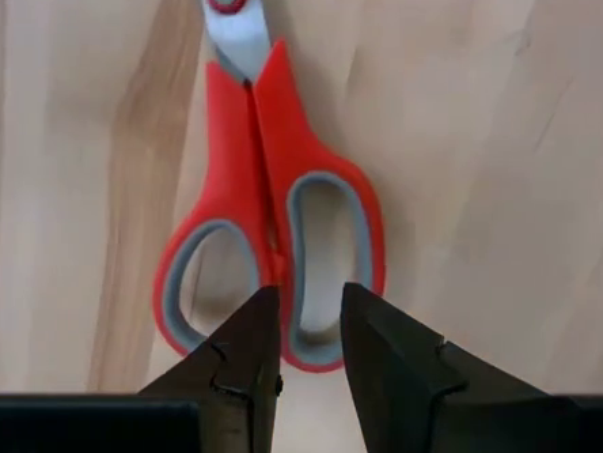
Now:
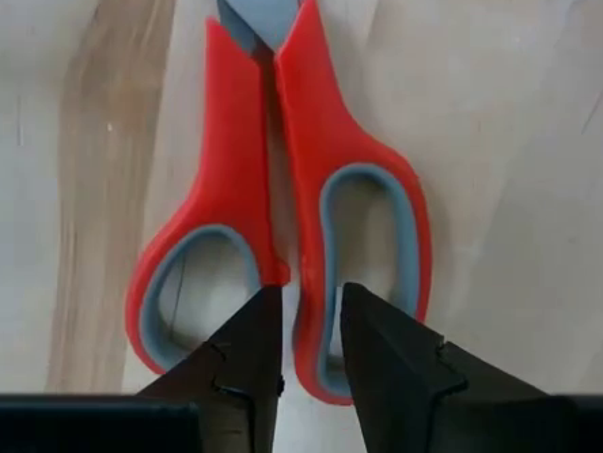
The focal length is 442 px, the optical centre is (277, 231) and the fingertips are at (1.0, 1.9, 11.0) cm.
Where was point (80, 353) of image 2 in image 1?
[118, 334]
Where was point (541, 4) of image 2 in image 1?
[490, 52]
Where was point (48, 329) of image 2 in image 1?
[95, 313]
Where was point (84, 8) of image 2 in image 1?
[132, 61]
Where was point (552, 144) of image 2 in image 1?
[505, 163]
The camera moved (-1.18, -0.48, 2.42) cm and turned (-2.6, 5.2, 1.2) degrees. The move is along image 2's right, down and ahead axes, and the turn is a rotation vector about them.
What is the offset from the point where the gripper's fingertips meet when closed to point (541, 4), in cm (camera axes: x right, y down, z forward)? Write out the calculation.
In image 1: (490, 52)
Lens distortion: small
Corrected for the turn = (490, 52) rotated by (2.6, -5.2, -1.2) degrees = (442, 32)
Parallax in x = 442 − 541 = -99 px
Pixels from centre = 442 − 277 = 165 px
Depth = (focal length × move right − pixels from centre × move ahead) / parallax = (442 × (-1.18) − 165 × 2.42) / (-99) = (-521.56 − 399.3) / (-99) = -920.86 / (-99) = 9.3 cm
Right of the camera = (x − centre x) × depth / focal length = (541 − 277) × 9.3 / 442 = 5.6 cm
Down from the camera = (y − centre y) × depth / focal length = (4 − 231) × 9.3 / 442 = -4.8 cm
From the fingertips = (right, down, depth) − fingertips = (5.6, -4.8, 9.3) − (1.0, 1.9, 11.0) = (4.6, -6.7, -1.7) cm
If I closed now, would that point be between the fingertips? no
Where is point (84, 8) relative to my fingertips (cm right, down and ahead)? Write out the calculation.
In image 1: (132, 61)
Lens distortion: small
Corrected for the turn = (132, 61) rotated by (2.6, -5.2, -1.2) degrees = (79, 35)
Parallax in y = 35 − 8 = 27 px
Pixels from centre = 35 − 231 = -196 px
Depth = (focal length × move down − pixels from centre × move ahead) / parallax = (442 × (-0.48) − (-196) × 2.42) / 27 = (-212.16 − (-474.32)) / 27 = 262.16 / 27 = 9.7 cm
Right of the camera = (x − centre x) × depth / focal length = (84 − 277) × 9.7 / 442 = -4.2 cm
Down from the camera = (y − centre y) × depth / focal length = (8 − 231) × 9.7 / 442 = -4.9 cm
From the fingertips = (right, down, depth) − fingertips = (-4.2, -4.9, 9.7) − (1.0, 1.9, 11.0) = (-5.2, -6.8, -1.3) cm
If I closed now, would that point be between the fingertips? no
